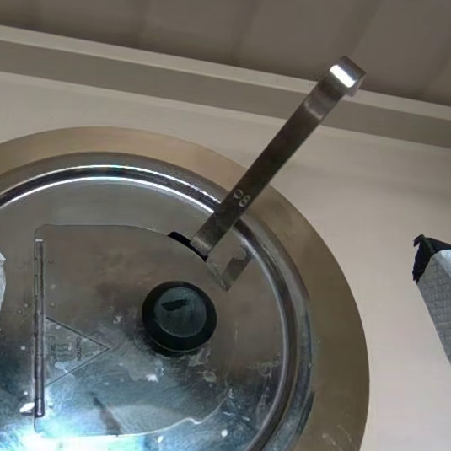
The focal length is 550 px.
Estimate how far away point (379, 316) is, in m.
0.36
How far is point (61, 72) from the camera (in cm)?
40.1
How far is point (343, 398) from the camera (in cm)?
32.1
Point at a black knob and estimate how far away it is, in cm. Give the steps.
Location: (179, 308)
Endpoints: (142, 317), (216, 317)
Span in the image = 216 - 142 = 74 px
Actual span ≈ 4.3 cm
Distance = focal length × actual span / span in the image = 550 × 4.3 / 74 = 32.0 cm
